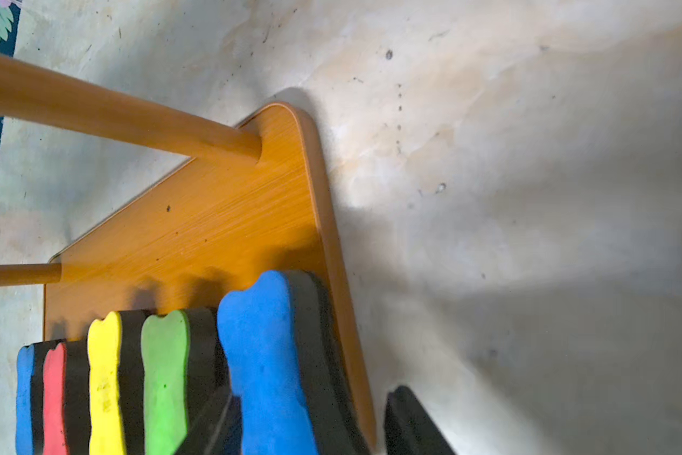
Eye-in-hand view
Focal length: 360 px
closest to fingertips? the green eraser at (165,388) / the blue eraser at (277,388)
Answer:
blue eraser
